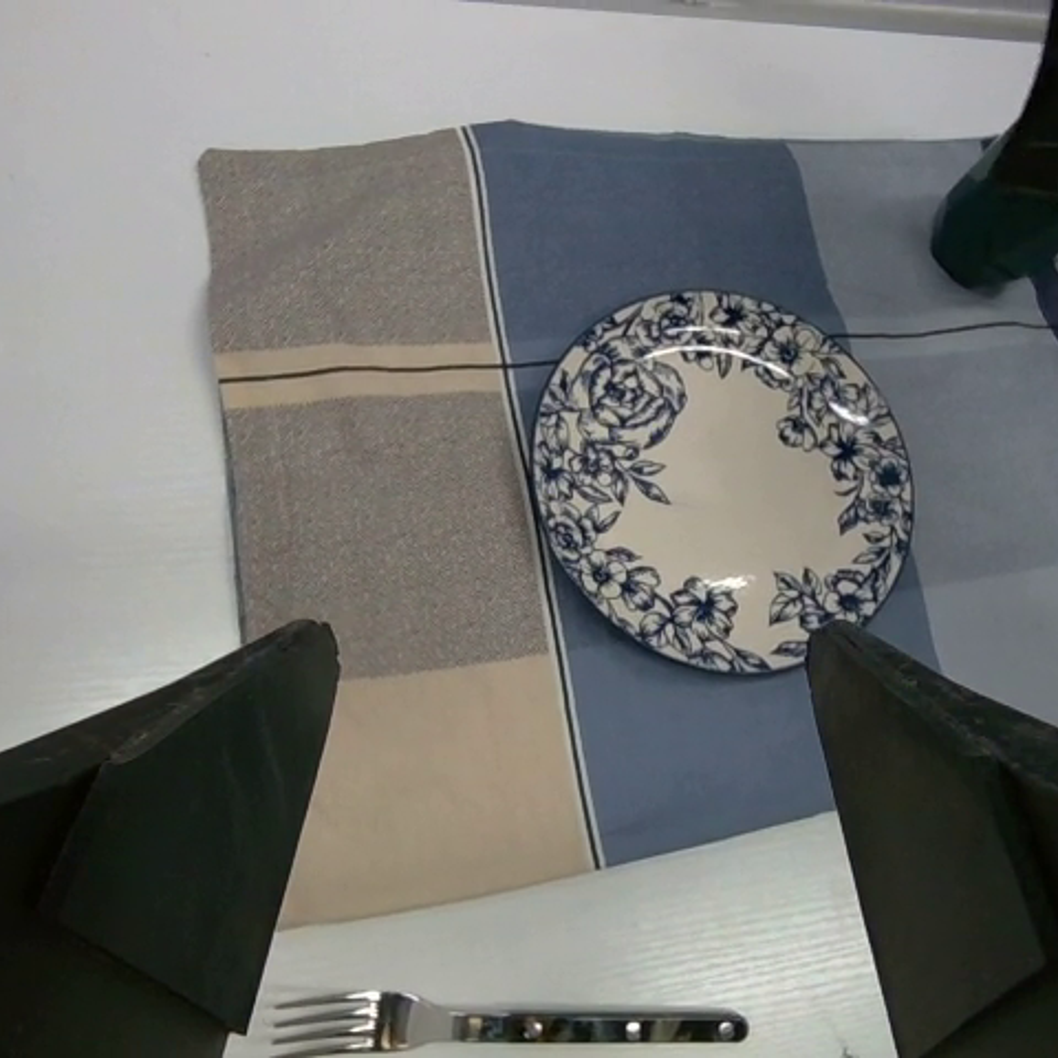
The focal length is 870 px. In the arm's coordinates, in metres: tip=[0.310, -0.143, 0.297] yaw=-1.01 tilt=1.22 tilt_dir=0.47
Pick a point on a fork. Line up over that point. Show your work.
Fork: at (366, 1023)
Going straight down, the gripper lands at: (464, 756)
Offset right in the picture ≈ -0.037 m
Offset up in the picture ≈ -0.113 m
Picture right, in the arm's axes = (cos(yaw), sin(yaw)) = (cos(-1.01), sin(-1.01)) = (0.532, -0.847)
Picture up, in the arm's axes = (-sin(yaw), cos(yaw)) = (0.847, 0.532)
Move = offset right · picture right + offset up · picture up = -0.037 · (0.532, -0.847) + (-0.113) · (0.847, 0.532) = (-0.115, -0.029) m
New position = tip + move = (0.310, -0.143) + (-0.115, -0.029) = (0.195, -0.172) m
Length of the move = √((-0.115)² + (-0.029)²) = 0.119 m
Lined up already (within 0.02 m)? 0.119 ≥ 0.02, so no
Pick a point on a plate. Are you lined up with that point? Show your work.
Plate: at (724, 479)
Going straight down, the gripper lands at: (464, 756)
Offset right in the picture ≈ 0.133 m
Offset up in the picture ≈ 0.148 m
Picture right, in the arm's axes = (cos(yaw), sin(yaw)) = (cos(-1.01), sin(-1.01)) = (0.532, -0.847)
Picture up, in the arm's axes = (-sin(yaw), cos(yaw)) = (0.847, 0.532)
Move = offset right · picture right + offset up · picture up = 0.133 · (0.532, -0.847) + 0.148 · (0.847, 0.532) = (0.196, -0.034) m
New position = tip + move = (0.310, -0.143) + (0.196, -0.034) = (0.506, -0.177) m
Length of the move = √(0.196² + (-0.034)²) = 0.199 m
Lined up (within 0.02 m)? 0.199 ≥ 0.02, so no
